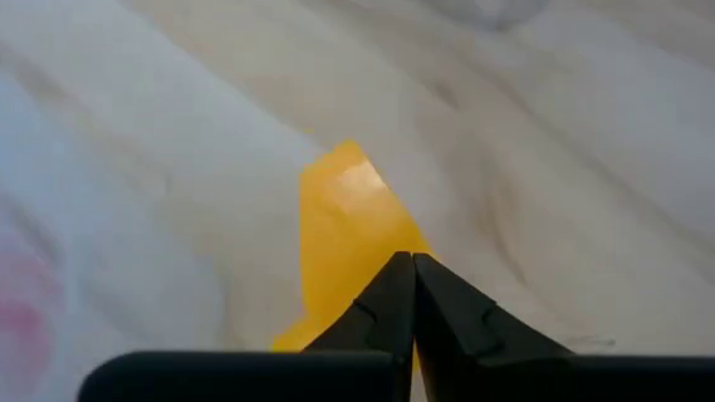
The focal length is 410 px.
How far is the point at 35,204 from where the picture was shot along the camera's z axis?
0.448 feet

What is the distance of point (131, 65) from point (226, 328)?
3.74 inches

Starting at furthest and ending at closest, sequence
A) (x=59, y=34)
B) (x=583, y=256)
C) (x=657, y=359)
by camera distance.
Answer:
(x=59, y=34) > (x=583, y=256) > (x=657, y=359)

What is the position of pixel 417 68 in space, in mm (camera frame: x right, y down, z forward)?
(20, -44, 136)

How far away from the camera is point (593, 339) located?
11.6cm

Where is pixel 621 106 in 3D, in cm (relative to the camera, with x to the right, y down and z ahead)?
(8.6, -3.1, 12.8)

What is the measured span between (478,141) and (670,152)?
0.06 metres

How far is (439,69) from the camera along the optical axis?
135 mm

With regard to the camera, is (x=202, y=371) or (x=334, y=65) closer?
(x=202, y=371)

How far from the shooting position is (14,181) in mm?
139

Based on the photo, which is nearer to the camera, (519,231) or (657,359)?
(657,359)

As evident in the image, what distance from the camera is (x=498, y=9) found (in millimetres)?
137

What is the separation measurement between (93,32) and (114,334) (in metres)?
0.10

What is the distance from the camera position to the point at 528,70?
0.13 m

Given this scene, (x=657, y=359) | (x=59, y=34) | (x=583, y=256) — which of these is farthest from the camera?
(x=59, y=34)

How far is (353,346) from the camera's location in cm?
6.0

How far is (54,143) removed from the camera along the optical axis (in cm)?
14.0

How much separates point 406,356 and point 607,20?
13.6cm

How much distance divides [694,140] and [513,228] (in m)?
0.07

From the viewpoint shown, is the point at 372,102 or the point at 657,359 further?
the point at 372,102

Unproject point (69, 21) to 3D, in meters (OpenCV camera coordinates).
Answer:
(-0.102, -0.063, 0.148)

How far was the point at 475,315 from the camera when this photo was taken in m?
0.07

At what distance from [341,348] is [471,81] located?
0.10 metres
